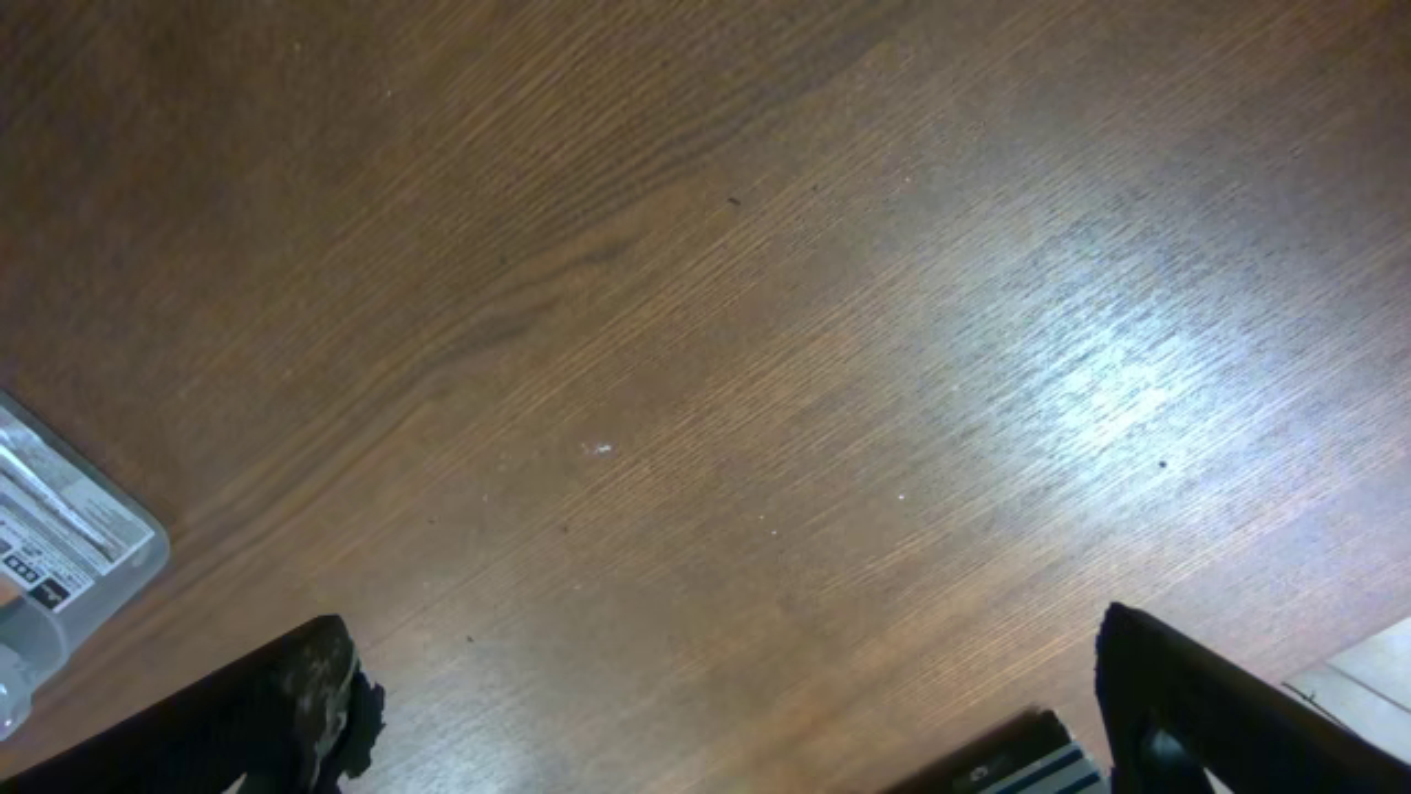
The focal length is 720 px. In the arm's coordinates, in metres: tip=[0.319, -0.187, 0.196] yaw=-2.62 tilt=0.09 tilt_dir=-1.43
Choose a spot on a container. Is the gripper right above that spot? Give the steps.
Container: pixel (84, 550)
Going straight down, the gripper lands at: (684, 310)
Gap right in the image: about -0.237 m
Gap up in the image: about -0.087 m
Image right, in the arm's axes = (cos(yaw), sin(yaw)) = (cos(-2.62), sin(-2.62)) = (-0.867, -0.498)
Image up, in the arm's axes = (-sin(yaw), cos(yaw)) = (0.498, -0.867)
Move = gap right * image right + gap up * image up = -0.237 * (-0.867, -0.498) + (-0.087) * (0.498, -0.867) = (0.162, 0.193) m
Goal = tip + move = (0.319, -0.187) + (0.162, 0.193) = (0.481, 0.006) m
Distance to move = sqrt(0.162^2 + 0.193^2) = 0.252 m
Lined up (within 0.02 m)? 0.252 >= 0.02, so no
